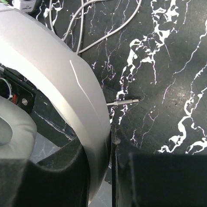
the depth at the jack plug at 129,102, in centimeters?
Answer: 36.5
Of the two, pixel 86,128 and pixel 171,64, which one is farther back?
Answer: pixel 171,64
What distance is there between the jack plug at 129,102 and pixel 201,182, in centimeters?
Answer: 33.6
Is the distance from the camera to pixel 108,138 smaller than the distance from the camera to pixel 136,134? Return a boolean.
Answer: true
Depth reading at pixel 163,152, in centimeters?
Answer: 37.9
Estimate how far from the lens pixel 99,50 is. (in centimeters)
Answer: 38.3
